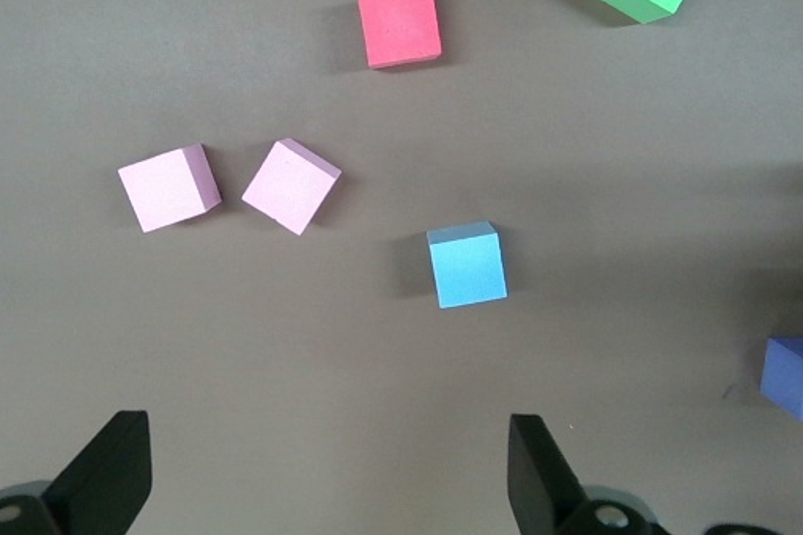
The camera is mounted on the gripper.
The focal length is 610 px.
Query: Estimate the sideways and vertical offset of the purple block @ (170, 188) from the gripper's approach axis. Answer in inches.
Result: left 6.3 in; up 2.2 in
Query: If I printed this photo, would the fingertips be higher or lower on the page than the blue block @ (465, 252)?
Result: lower
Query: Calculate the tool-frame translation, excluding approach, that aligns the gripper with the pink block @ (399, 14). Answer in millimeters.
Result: right 36 mm; up 200 mm
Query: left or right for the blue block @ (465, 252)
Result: right
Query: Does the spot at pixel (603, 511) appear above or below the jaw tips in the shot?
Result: below
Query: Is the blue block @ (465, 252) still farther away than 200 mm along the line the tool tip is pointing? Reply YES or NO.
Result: YES
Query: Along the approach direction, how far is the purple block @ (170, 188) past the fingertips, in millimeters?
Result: 372 mm
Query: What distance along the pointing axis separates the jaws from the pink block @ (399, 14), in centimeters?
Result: 35.7 cm
